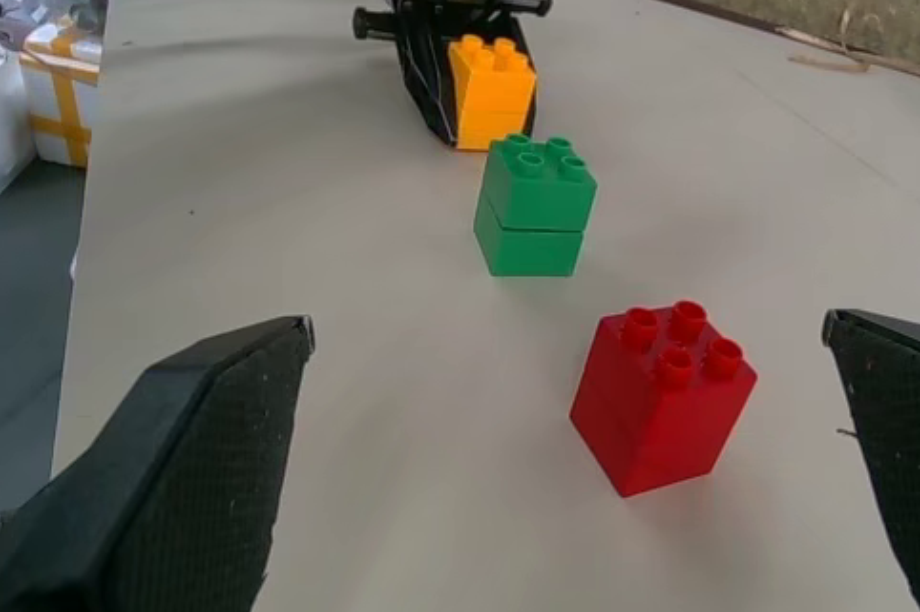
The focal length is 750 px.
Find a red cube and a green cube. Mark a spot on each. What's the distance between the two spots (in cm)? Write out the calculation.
Red cube: pixel (667, 384), depth ≈ 17.8 cm
Green cube: pixel (539, 187), depth ≈ 24.9 cm
Difference across the image ≈ 6.3 cm
Depth difference = 24.9 - 17.8 = 7.1 cm
Total distance = √(difference across the image² + depth difference²) = √(6.3² + 7.1²) = 9.5 cm
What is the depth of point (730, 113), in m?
0.454
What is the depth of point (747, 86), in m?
0.507
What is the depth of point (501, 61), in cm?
32.3
